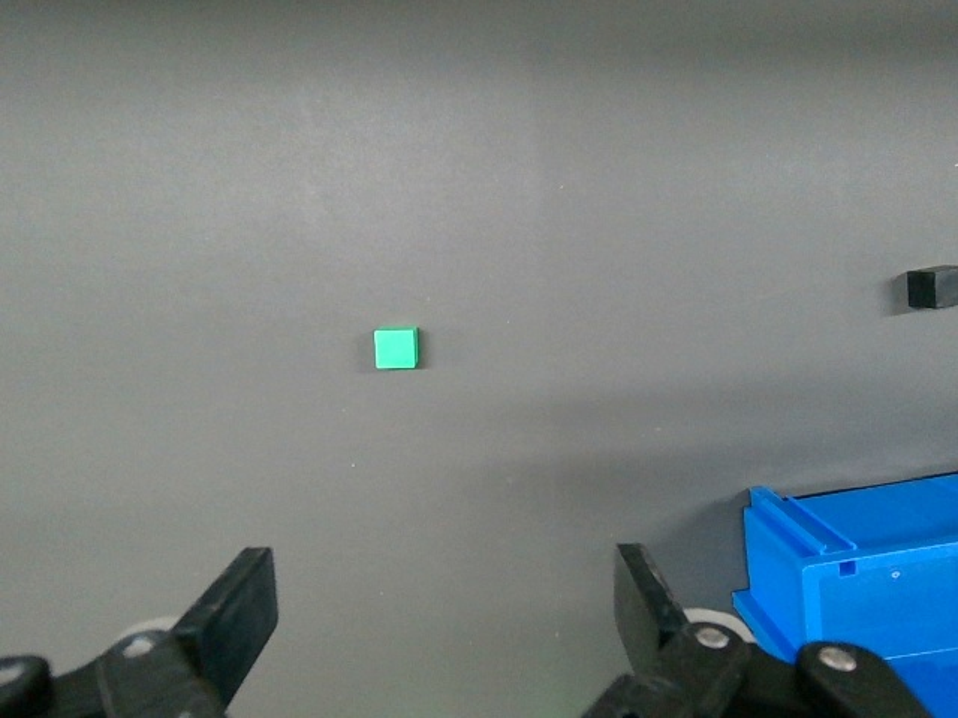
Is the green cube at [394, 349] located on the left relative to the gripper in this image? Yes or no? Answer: Yes.
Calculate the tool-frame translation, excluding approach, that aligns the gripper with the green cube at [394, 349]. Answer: Left by 7.7 centimetres; up by 4.3 centimetres.
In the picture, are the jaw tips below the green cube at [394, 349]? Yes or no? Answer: Yes.
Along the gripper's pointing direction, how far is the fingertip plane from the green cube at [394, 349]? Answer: ~40.3 centimetres.
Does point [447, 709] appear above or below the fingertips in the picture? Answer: Below.
